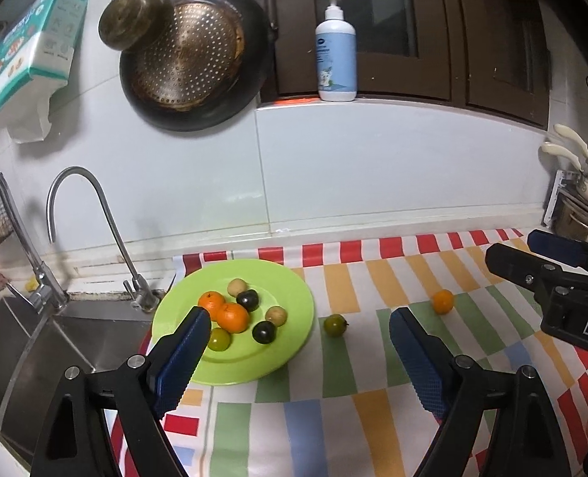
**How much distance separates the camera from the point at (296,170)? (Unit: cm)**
37.5 centimeters.

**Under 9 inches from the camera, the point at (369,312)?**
No.

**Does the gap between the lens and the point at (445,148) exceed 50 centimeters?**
No.

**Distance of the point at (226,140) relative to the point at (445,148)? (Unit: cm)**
36.0 centimeters.

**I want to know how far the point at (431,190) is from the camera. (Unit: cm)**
40.4 centimeters.

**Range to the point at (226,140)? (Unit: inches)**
13.5 inches.

